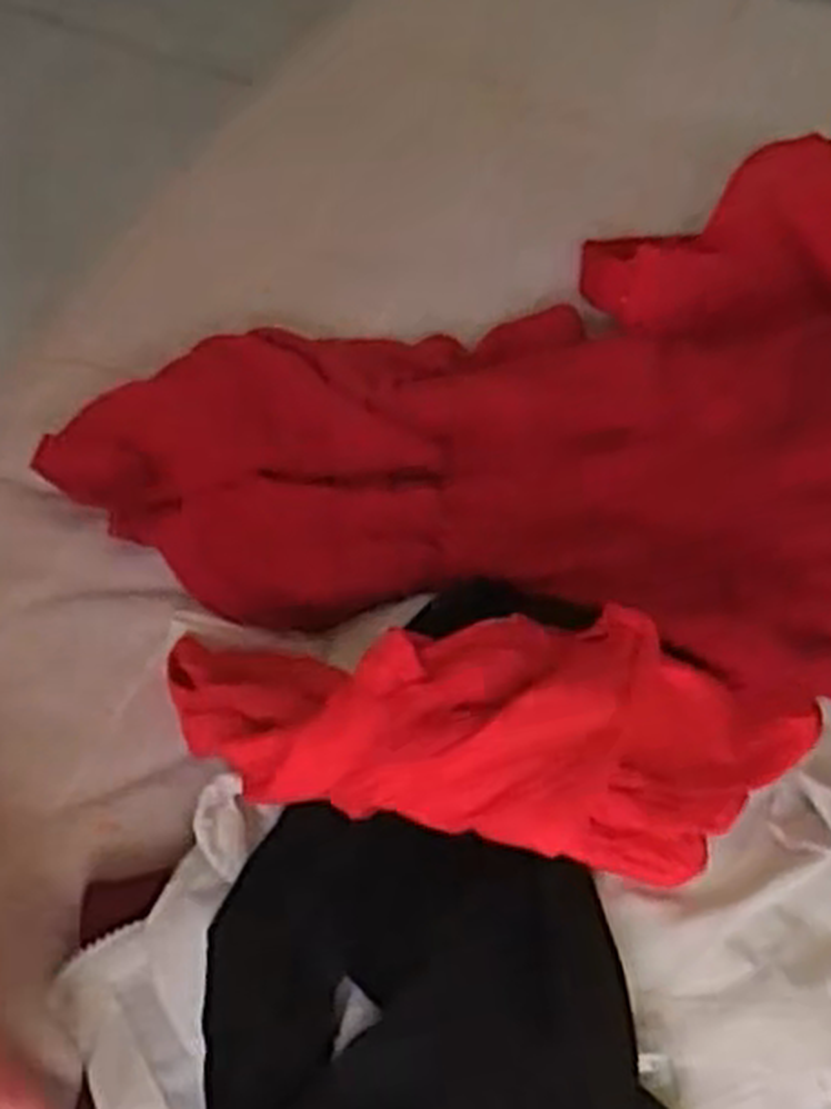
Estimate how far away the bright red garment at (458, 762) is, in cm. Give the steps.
Endpoints: (174, 643), (786, 771)
Real span ~ 22.1 cm
Span in the image = sqrt((786 - 174)**2 + (771 - 643)**2) = 625 px
Focal length ~ 1250 px
Depth = focal length * real span / span in the image = 1250 * 22.1 / 625 = 44.2 cm
